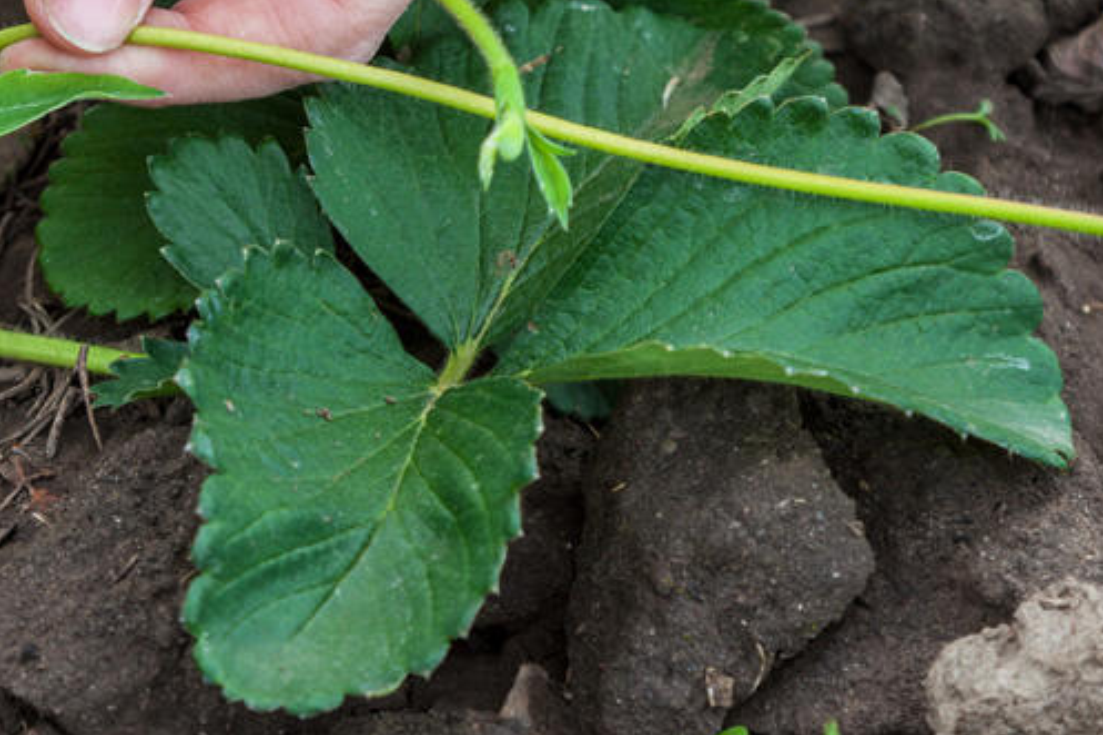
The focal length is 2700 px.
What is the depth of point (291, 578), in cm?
46.2
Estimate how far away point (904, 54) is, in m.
0.60
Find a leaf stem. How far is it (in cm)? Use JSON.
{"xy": [813, 187], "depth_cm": 48.8}
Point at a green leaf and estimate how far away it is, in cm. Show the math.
Position in the image: (793, 283)
Opposite edges: (538, 249), (1037, 323)
Span in pixels = sqrt((1037 - 538)^2 + (323 - 249)^2) = 504 px
Real span ≈ 9.3 cm
Distance = focal length * real span / span in pixels = 2700 * 9.3 / 504 = 49.8 cm
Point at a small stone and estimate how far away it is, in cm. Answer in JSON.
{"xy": [682, 547], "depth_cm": 48.5}
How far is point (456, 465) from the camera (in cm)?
47.7
